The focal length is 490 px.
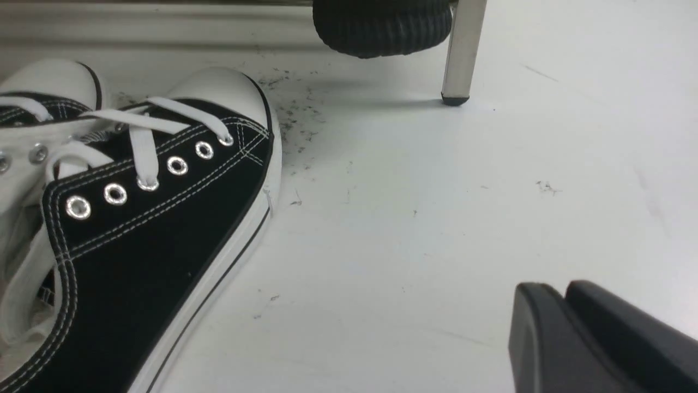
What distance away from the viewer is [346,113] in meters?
0.373

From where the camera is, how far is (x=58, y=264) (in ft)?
0.588

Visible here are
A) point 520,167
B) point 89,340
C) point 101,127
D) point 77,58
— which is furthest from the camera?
point 77,58

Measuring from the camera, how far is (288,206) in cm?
30.2

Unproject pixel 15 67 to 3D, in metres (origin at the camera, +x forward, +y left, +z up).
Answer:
(0.408, 0.275, 0.110)

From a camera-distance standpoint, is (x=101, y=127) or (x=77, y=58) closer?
(x=101, y=127)

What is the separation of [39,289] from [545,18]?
1.598 feet

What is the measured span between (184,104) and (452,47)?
0.186m

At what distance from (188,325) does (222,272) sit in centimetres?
3.2

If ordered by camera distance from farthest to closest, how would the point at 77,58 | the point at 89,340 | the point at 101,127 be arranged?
the point at 77,58
the point at 101,127
the point at 89,340

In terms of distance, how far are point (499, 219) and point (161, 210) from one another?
0.620 ft

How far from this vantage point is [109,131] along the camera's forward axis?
0.236 meters

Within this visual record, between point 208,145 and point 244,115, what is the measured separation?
3.9 centimetres

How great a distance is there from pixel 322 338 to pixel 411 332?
1.71 inches

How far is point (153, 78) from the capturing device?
40.2 centimetres

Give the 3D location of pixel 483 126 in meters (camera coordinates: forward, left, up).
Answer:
(0.364, -0.099, 0.055)

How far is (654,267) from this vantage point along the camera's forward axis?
10.65 inches

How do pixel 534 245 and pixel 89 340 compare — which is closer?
pixel 89 340

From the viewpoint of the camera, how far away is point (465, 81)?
1.198 ft

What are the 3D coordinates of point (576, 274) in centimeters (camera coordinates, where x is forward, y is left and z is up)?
(26.6, -12.2, -3.9)

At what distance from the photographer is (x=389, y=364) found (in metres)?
0.229

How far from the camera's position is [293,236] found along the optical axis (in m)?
0.285
